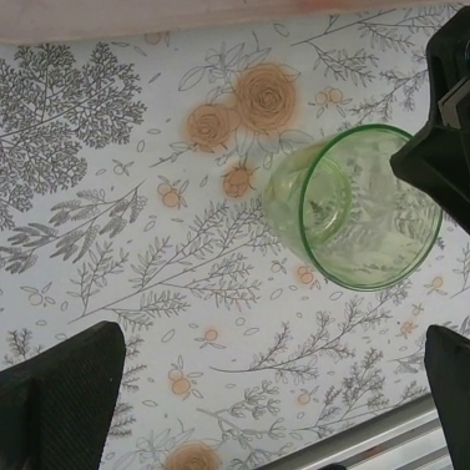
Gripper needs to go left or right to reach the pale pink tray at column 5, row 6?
Confirmed: left.
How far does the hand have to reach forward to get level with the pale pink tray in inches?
The pale pink tray is 8.1in ahead.
